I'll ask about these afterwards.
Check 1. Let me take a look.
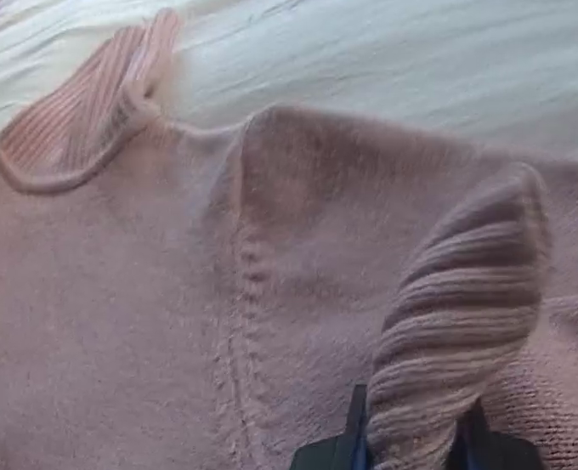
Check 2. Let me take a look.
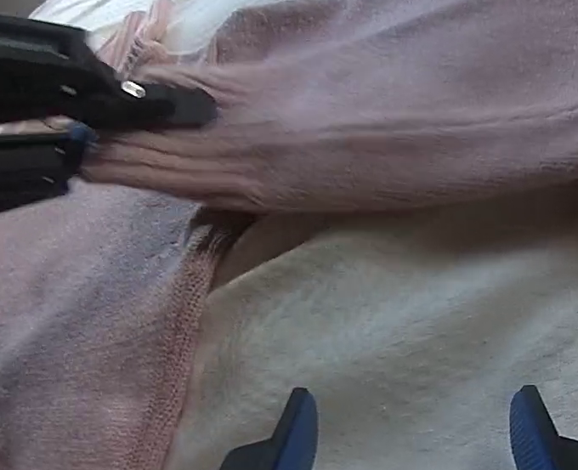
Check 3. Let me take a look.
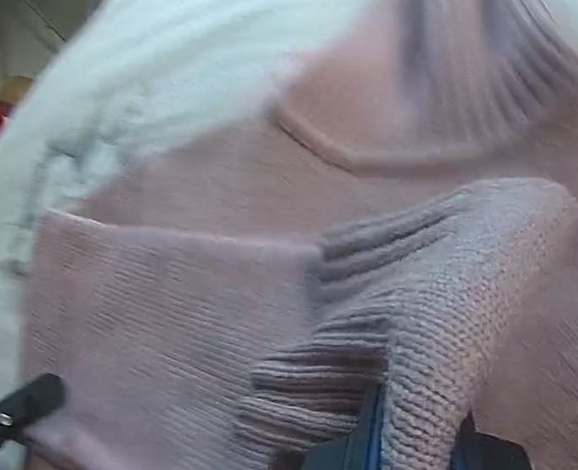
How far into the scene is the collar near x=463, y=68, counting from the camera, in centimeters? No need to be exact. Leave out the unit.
23
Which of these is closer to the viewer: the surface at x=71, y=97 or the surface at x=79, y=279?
surface at x=79, y=279
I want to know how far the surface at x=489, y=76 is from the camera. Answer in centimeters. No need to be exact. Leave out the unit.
22
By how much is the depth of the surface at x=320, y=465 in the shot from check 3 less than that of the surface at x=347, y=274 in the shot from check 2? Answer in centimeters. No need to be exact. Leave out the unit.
9
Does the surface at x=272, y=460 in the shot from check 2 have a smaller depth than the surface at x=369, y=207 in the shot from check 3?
yes
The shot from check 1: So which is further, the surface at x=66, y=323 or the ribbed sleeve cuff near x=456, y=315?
surface at x=66, y=323
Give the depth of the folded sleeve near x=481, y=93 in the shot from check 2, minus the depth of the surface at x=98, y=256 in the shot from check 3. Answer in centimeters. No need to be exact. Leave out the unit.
-12
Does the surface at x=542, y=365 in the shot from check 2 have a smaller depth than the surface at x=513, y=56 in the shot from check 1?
yes
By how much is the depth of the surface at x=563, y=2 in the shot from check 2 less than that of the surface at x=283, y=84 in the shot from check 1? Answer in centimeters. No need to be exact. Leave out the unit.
11
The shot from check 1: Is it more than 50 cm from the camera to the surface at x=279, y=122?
no
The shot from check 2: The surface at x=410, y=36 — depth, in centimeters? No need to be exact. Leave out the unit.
22
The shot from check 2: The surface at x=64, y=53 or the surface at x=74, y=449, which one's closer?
surface at x=64, y=53
